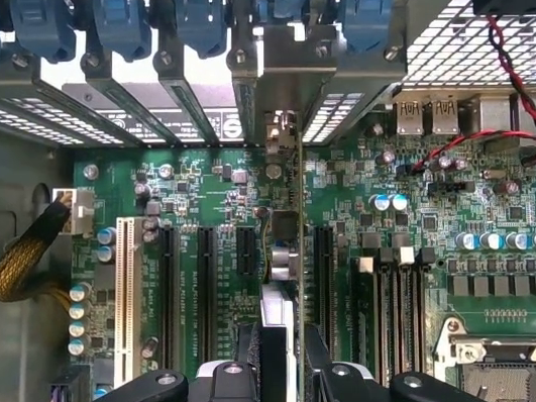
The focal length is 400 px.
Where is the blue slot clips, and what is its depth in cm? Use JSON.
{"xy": [120, 17], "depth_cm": 9.4}
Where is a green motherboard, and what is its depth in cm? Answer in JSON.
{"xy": [227, 194], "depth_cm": 21.7}
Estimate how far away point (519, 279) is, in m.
0.203
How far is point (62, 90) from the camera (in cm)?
12.2
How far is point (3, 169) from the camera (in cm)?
17.2
